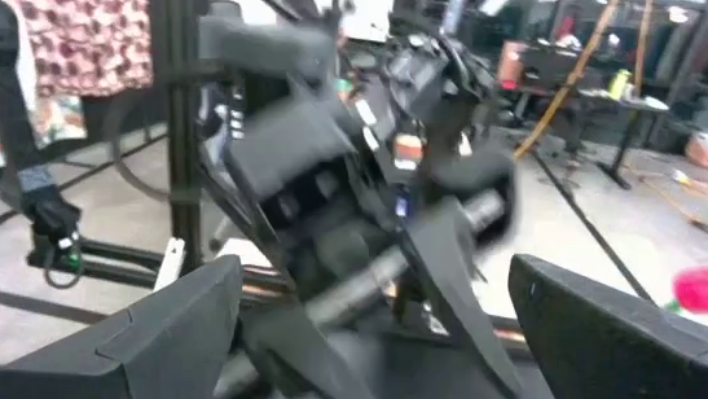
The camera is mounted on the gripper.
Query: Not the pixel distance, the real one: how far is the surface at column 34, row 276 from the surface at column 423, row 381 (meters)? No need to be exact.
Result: 2.0 metres
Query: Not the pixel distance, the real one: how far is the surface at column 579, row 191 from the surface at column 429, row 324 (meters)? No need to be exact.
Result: 3.6 metres
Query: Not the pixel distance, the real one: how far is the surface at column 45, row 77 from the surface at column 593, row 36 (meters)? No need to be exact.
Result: 4.6 metres
